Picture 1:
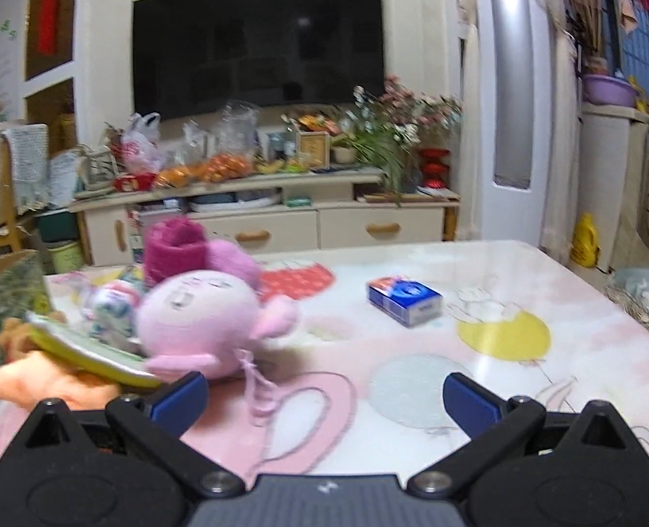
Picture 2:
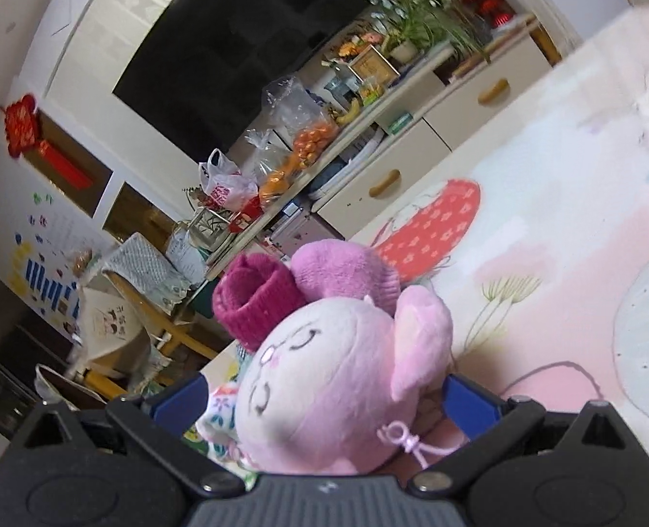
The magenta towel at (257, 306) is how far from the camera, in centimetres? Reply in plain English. Seen from the camera, the magenta towel at (257, 306) lies at a depth of 19 cm.
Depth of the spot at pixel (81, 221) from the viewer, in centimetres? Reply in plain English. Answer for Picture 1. Relative to the camera, the spot at pixel (81, 221) sits at a depth of 127 cm.
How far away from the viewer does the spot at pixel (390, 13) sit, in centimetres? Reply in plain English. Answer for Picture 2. The depth of the spot at pixel (390, 13) is 107 cm.
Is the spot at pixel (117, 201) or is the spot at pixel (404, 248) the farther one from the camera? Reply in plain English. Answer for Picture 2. Out of the spot at pixel (117, 201) and the spot at pixel (404, 248), the one further from the camera is the spot at pixel (117, 201).
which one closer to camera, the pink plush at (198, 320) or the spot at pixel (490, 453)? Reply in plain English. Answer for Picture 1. The nearer to the camera, of the pink plush at (198, 320) and the spot at pixel (490, 453), is the spot at pixel (490, 453).
